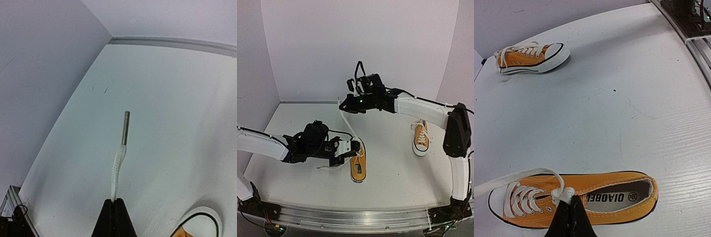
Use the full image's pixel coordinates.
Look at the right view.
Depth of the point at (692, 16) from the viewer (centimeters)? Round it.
About 31 centimeters.
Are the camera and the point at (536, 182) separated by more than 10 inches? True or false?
False.
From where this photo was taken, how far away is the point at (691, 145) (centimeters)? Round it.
About 21 centimeters.
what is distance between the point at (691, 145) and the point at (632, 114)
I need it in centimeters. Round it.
About 10 centimeters.
